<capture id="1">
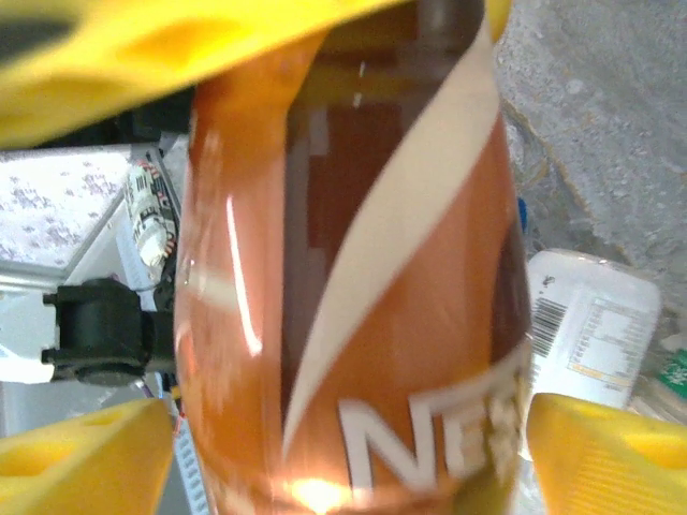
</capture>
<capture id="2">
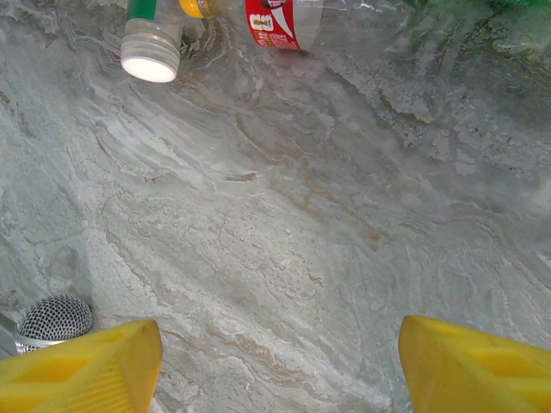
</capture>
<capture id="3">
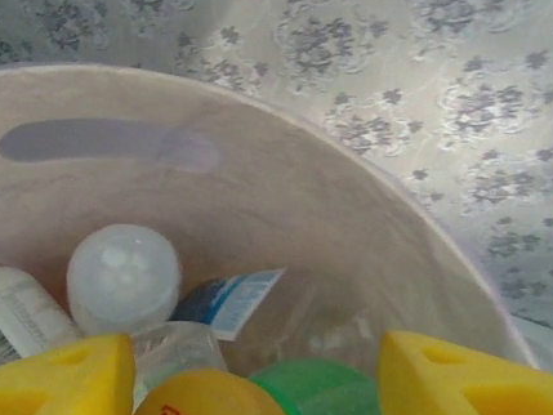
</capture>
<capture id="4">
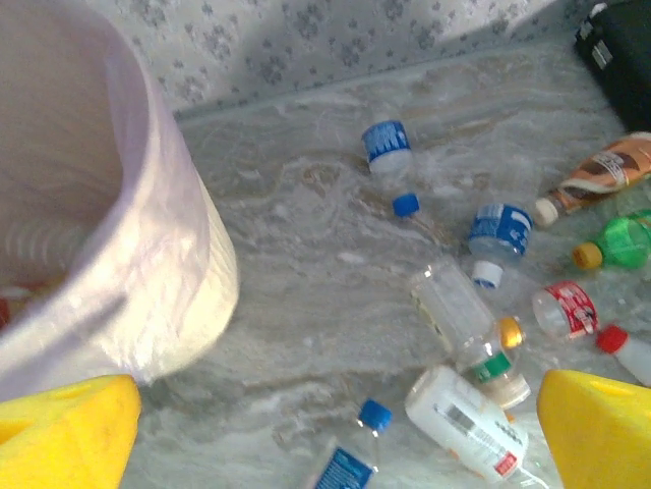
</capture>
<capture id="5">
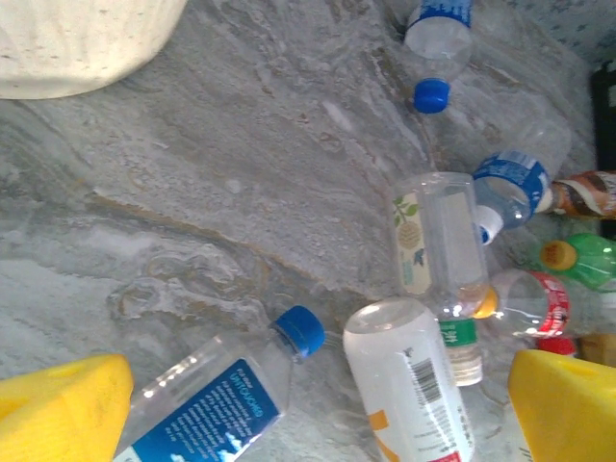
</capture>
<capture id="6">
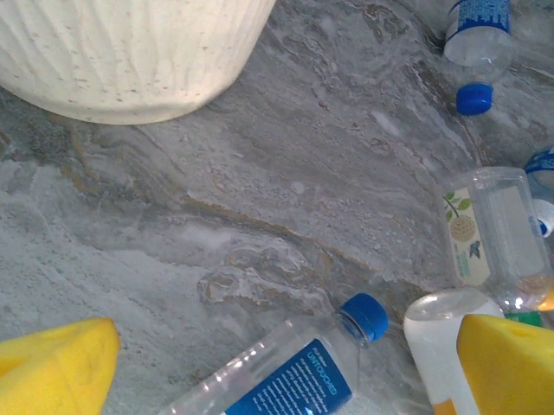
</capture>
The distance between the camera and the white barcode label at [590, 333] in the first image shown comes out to 19.4 cm.
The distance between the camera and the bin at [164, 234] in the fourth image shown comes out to 21.5 cm.
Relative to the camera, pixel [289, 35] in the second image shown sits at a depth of 20.5 cm.
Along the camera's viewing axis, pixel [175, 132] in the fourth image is 23.3 cm out.
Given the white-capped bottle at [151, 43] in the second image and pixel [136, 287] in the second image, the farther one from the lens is pixel [136, 287] in the second image.
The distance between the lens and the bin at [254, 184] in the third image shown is 22.2 cm.
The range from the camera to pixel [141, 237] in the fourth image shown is 19.9 cm.
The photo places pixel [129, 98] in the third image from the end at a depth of 22.7 cm.
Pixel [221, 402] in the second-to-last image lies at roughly 18.6 cm from the camera.
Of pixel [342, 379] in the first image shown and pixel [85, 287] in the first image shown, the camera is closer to pixel [342, 379] in the first image shown.
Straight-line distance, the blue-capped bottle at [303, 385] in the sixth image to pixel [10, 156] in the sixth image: 23.0 cm.
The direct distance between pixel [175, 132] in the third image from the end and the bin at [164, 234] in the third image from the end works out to 6.3 cm.
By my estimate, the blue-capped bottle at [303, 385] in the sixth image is 18.3 cm from the camera.
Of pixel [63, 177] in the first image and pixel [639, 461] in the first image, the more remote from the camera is pixel [63, 177] in the first image.
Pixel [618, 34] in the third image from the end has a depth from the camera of 52.5 cm.
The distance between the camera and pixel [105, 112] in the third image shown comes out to 19.1 cm.
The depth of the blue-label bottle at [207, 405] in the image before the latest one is 18.4 cm.
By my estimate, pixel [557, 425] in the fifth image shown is 7.6 cm from the camera.
